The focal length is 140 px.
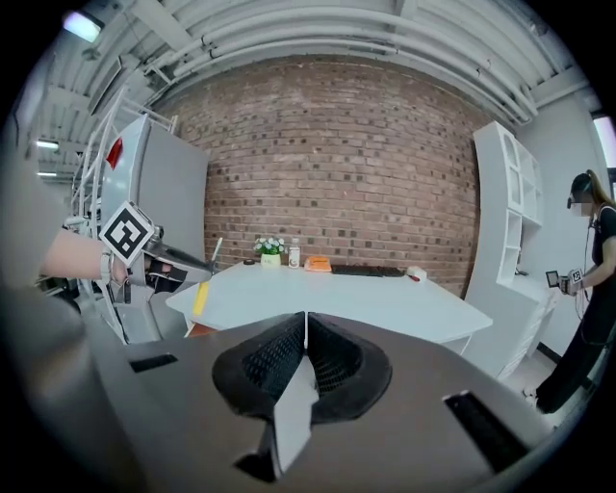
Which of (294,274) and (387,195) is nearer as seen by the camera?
(294,274)

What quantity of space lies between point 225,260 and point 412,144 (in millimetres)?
1585

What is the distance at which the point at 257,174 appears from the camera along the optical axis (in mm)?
900

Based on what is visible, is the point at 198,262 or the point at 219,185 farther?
the point at 219,185

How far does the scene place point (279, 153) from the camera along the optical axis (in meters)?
0.867

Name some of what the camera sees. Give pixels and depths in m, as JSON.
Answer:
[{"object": "yellow handle", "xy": [200, 298], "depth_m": 0.226}]

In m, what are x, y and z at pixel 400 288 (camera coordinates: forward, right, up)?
(0.631, 0.458, -0.223)

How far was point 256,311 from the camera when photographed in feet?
1.410

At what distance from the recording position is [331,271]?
838 millimetres

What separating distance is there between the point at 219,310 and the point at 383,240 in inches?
36.99

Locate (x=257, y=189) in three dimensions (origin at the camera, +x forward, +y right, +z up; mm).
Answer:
(914, -337, 360)

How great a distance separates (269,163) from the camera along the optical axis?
0.882m

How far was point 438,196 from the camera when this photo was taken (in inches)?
31.49

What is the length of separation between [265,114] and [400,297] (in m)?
1.397

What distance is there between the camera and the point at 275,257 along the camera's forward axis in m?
0.878

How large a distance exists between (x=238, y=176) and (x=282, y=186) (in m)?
0.339

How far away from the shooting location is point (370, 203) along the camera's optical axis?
2.826ft

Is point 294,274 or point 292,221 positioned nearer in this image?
point 294,274
